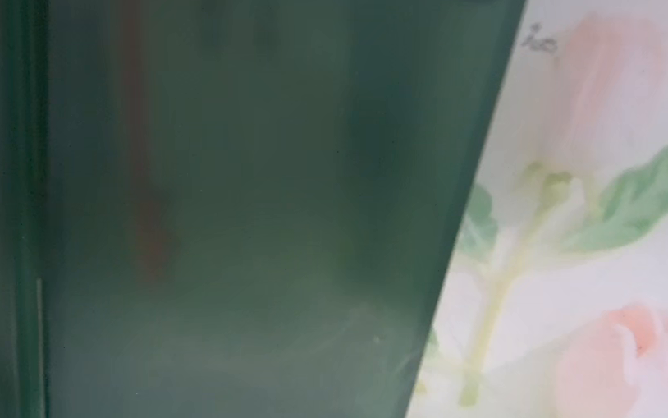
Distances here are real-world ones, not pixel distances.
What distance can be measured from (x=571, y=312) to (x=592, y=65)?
0.192ft

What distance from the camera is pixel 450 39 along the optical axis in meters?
0.084

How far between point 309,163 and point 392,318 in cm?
3.4

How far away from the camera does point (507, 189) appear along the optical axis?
4.92 inches

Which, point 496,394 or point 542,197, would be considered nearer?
point 542,197

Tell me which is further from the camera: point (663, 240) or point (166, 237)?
point (663, 240)

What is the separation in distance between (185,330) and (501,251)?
7.4cm

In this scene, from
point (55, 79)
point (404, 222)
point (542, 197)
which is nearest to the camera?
point (55, 79)

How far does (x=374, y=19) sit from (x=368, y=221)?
0.032m

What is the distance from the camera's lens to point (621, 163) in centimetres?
12.7

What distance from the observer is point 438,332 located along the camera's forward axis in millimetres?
140

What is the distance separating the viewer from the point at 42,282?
0.291 feet

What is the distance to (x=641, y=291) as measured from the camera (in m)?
0.144

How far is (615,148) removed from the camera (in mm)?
125

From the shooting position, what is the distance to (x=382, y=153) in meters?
0.091

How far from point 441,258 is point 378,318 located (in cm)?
1.6

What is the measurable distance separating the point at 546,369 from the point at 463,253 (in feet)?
0.142

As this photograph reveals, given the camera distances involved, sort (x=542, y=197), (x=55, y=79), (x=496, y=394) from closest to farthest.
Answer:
(x=55, y=79) < (x=542, y=197) < (x=496, y=394)

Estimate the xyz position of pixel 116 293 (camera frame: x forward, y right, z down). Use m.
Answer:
(0.093, -0.037, 0.013)

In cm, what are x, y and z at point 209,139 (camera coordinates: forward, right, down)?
(8.4, -2.0, -1.0)

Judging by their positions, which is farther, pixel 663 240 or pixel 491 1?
pixel 663 240

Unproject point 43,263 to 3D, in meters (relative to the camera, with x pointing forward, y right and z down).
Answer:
(0.087, -0.048, 0.008)

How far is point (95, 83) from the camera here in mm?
77
